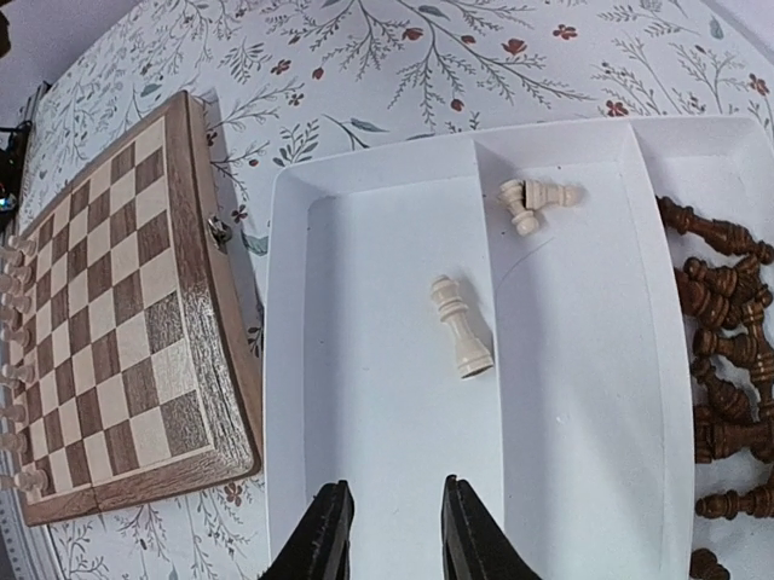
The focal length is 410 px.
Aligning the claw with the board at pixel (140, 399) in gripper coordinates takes 148 mm to the left and 62 mm down.
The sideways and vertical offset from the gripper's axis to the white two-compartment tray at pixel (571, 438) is 82 mm to the right and 46 mm down.
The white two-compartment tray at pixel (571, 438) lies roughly 112 mm from the fingertips.
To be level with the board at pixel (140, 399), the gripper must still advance 99 mm.
